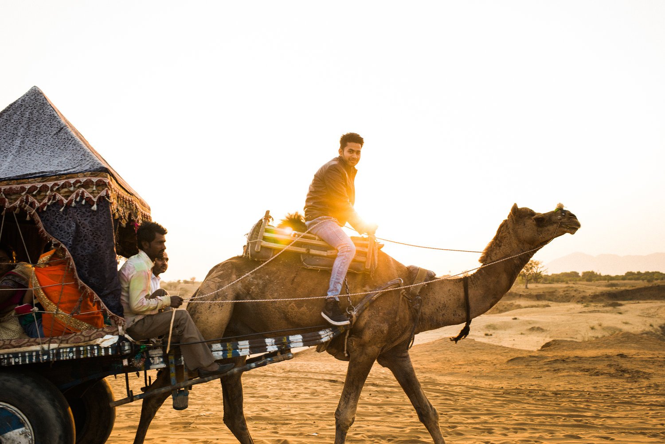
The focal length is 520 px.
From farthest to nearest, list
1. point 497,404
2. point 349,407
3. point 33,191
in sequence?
1. point 497,404
2. point 349,407
3. point 33,191

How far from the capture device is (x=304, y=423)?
26.3 ft

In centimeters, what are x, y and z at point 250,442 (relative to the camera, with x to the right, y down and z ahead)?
(-95, 256, 601)

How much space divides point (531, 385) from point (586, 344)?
26.9 ft

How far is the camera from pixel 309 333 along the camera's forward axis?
5.71m

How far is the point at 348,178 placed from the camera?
6320 millimetres

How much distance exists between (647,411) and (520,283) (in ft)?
140

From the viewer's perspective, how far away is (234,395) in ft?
20.1

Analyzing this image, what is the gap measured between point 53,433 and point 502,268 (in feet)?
17.0

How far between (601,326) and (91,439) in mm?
21985

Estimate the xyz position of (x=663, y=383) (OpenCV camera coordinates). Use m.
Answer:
(7.75, 3.79, 12.12)

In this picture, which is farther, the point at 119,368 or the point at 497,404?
the point at 497,404

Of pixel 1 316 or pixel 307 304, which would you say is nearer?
pixel 1 316

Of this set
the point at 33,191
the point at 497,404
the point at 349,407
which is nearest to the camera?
the point at 33,191

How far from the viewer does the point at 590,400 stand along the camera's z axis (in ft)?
33.9

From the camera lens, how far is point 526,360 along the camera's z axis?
16594 millimetres

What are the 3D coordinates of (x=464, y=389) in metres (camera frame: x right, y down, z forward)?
(3.00, 3.80, 11.72)

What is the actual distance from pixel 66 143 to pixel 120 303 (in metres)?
1.84

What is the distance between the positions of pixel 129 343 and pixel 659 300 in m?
33.8

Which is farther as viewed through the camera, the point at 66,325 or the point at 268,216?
the point at 268,216

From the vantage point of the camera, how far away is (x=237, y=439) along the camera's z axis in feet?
20.9

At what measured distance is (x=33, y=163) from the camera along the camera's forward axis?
5.02 meters

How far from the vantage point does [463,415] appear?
8688mm
